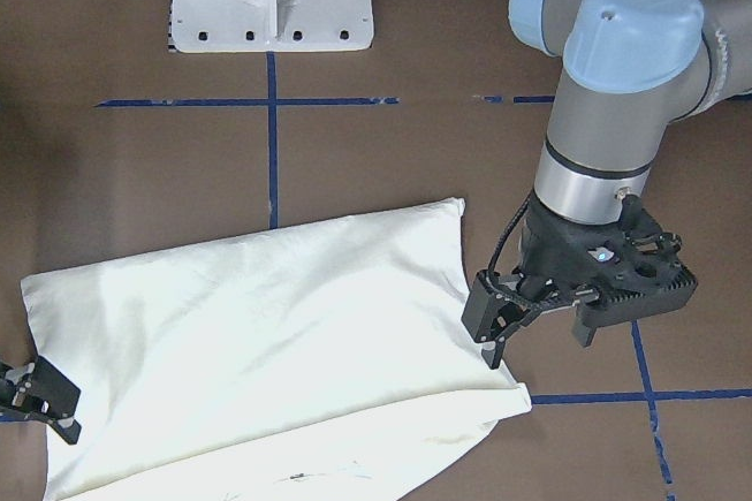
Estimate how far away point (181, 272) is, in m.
0.873
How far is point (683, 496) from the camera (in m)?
0.811
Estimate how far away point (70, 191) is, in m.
0.929
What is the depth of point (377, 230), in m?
0.887
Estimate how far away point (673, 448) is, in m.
0.838
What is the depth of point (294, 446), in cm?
79.5
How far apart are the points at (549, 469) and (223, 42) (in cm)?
65.5
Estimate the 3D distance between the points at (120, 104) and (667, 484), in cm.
76.0
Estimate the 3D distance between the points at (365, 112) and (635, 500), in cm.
55.0
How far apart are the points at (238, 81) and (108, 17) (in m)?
0.201
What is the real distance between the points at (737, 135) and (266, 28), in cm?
61.5
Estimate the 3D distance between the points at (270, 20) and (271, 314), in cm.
39.6
